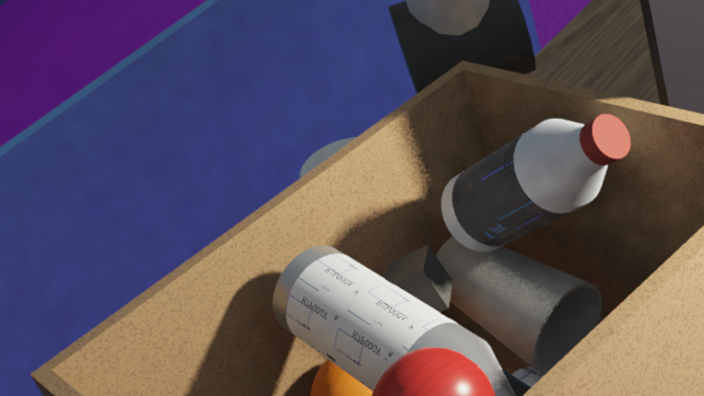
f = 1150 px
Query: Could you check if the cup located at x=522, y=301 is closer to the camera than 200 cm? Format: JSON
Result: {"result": true}
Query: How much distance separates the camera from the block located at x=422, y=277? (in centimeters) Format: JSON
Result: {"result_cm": 81.0}
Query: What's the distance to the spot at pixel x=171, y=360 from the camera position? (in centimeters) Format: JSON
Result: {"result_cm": 78.1}
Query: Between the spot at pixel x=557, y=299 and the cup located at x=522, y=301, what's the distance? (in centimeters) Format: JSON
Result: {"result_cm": 2.6}
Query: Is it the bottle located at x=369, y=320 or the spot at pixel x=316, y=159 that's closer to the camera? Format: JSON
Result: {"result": "bottle located at x=369, y=320"}
